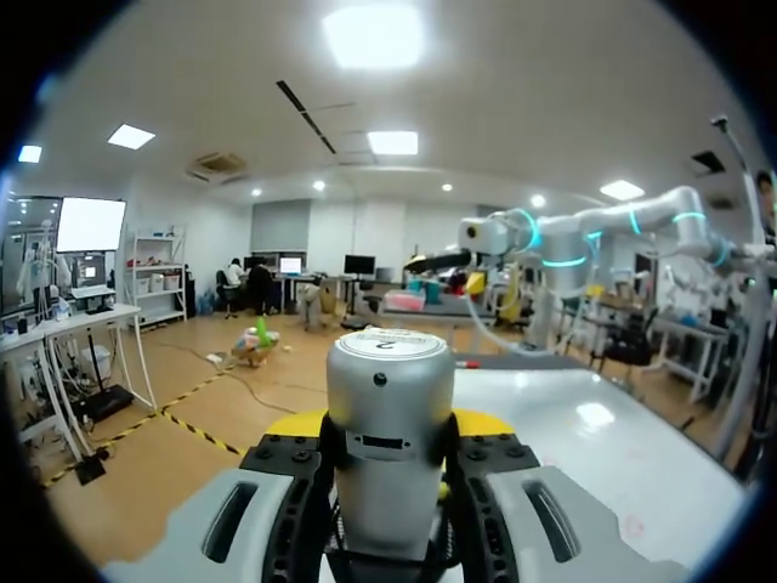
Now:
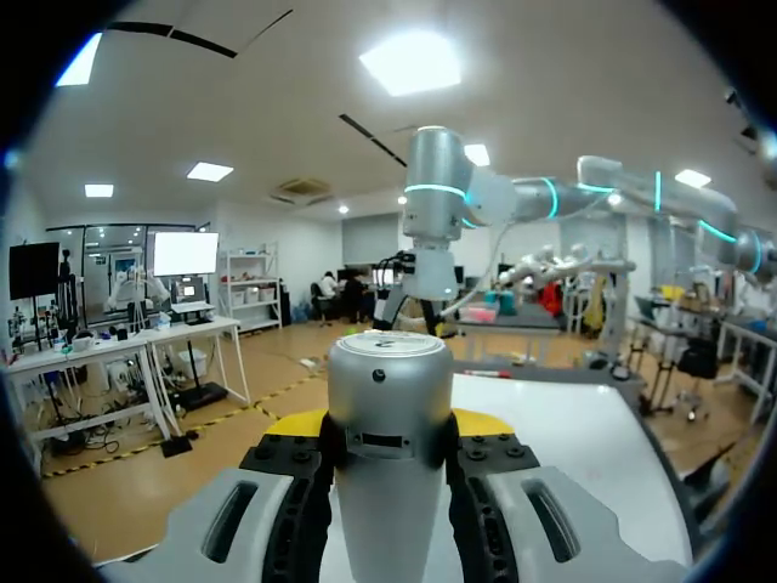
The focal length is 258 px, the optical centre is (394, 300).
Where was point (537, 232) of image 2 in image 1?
[454, 227]
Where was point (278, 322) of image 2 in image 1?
[183, 313]
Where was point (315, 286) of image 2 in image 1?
[221, 273]
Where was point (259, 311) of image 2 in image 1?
[163, 301]
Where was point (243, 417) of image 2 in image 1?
[152, 426]
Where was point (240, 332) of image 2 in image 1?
[144, 324]
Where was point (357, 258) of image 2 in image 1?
[265, 245]
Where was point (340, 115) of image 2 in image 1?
[278, 82]
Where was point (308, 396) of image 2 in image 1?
[219, 397]
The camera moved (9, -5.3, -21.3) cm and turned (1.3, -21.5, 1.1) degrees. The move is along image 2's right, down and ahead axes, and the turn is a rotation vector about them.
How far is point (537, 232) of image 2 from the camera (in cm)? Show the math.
In image 1: (454, 227)
Lens distortion: too large to triangulate
Depth by eye ~ 433.2 cm
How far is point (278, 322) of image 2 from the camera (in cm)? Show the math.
In image 1: (183, 313)
Lens distortion: too large to triangulate
Depth by eye ~ 476.6 cm
